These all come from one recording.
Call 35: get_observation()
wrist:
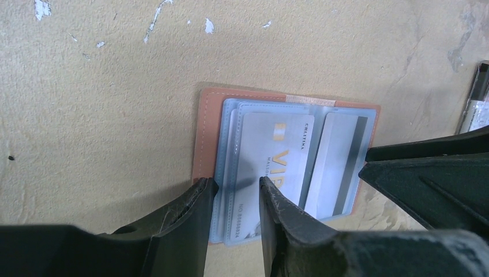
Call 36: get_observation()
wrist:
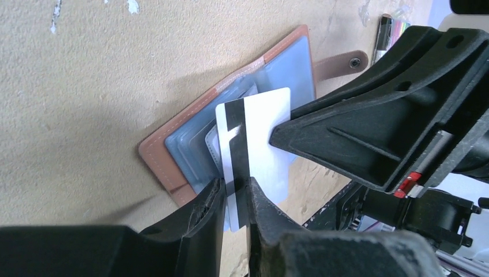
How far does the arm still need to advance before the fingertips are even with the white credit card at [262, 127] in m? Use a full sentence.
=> The forward distance from the fingertips along the approach axis to the white credit card at [262, 127] is 0.025 m.
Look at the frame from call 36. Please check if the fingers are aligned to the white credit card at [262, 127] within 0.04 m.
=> Yes.
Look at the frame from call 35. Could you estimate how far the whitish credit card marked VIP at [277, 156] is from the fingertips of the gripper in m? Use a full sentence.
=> Distance from the claw tips to the whitish credit card marked VIP at [277, 156] is estimated at 0.033 m.
